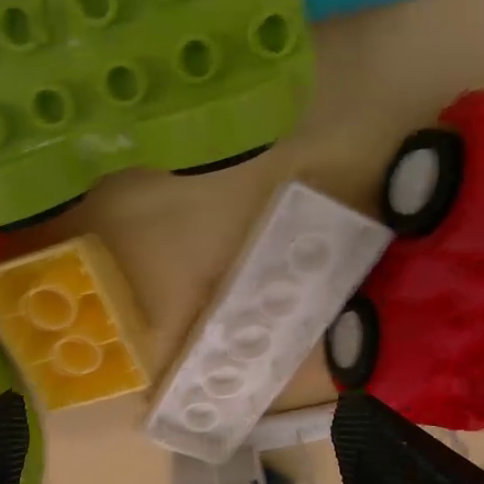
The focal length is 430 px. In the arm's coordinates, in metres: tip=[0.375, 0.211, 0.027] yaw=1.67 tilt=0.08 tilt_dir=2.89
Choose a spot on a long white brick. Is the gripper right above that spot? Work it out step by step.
Long white brick: at (263, 321)
Spot straight below the gripper: (177, 306)
Offset right in the image ≈ 0.025 m
Offset up in the image ≈ 0.002 m
Image right, in the arm's axes = (cos(yaw), sin(yaw)) = (cos(1.67), sin(1.67)) = (-0.099, 0.995)
Image up, in the arm's axes = (-sin(yaw), cos(yaw)) = (-0.995, -0.099)
Move = offset right * image right + offset up * image up = 0.025 * (-0.099, 0.995) + 0.002 * (-0.995, -0.099) = (-0.004, 0.025) m
Target = tip + move = (0.375, 0.211) + (-0.004, 0.025) = (0.371, 0.236) m
Distance to move = sqrt((-0.004)^2 + 0.025^2) = 0.025 m
Lined up (within 0.02 m)? 0.025 >= 0.02, so no
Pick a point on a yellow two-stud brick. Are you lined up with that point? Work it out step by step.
Yellow two-stud brick: at (63, 321)
Spot straight below the gripper: (177, 306)
Offset right in the image ≈ -0.031 m
Offset up in the image ≈ 0.008 m (measured parallel to the ground, though from here the point appears below the landing spot)
Image right, in the arm's axes = (cos(yaw), sin(yaw)) = (cos(1.67), sin(1.67)) = (-0.099, 0.995)
Image up, in the arm's axes = (-sin(yaw), cos(yaw)) = (-0.995, -0.099)
Move = offset right * image right + offset up * image up = -0.031 * (-0.099, 0.995) + 0.008 * (-0.995, -0.099) = (-0.005, -0.032) m
Target = tip + move = (0.375, 0.211) + (-0.005, -0.032) = (0.370, 0.179) m
Distance to move = sqrt((-0.005)^2 + (-0.032)^2) = 0.032 m
Lined up (within 0.02 m)? 0.032 >= 0.02, so no
